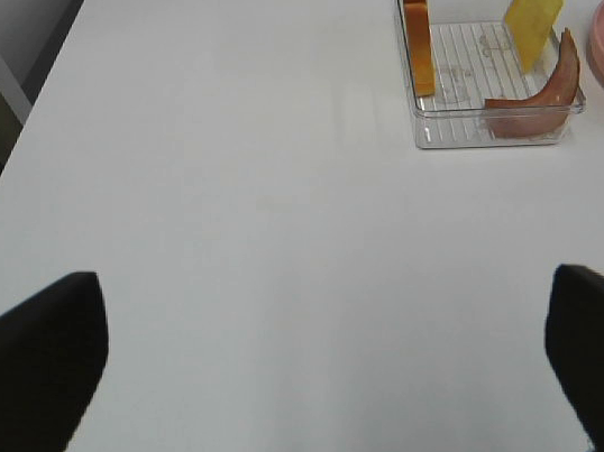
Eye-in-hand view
Would moving the gripper 0.7 m in its pointing direction leave it still before the upright bread slice @ (414, 18)? (Y/N)
N

Left or right of the gripper: the upright bread slice @ (414, 18)?
Right

How much up or down, in gripper terms, separates the jaws' aim from the upright bread slice @ (414, 18)? [m]
Up: 0.022 m

